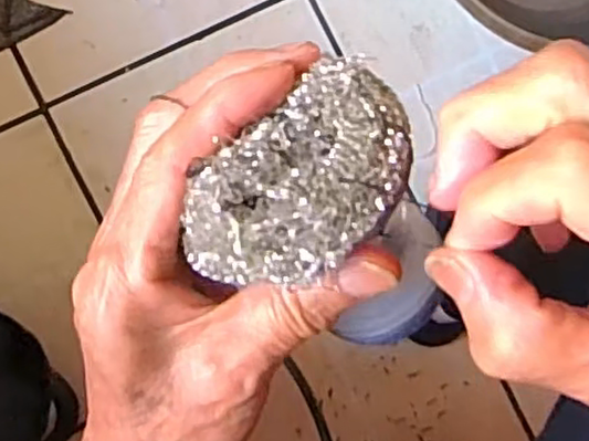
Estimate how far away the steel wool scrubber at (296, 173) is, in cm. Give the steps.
Opposite edges: (193, 272), (398, 97)
Real size ≈ 7.6 cm
Size in the image = √((398 - 193)² + (272 - 97)²) = 270 px
Focal length ≈ 750 px
Distance = focal length × real size / size in the image = 750 × 7.6 / 270 = 21.1 cm
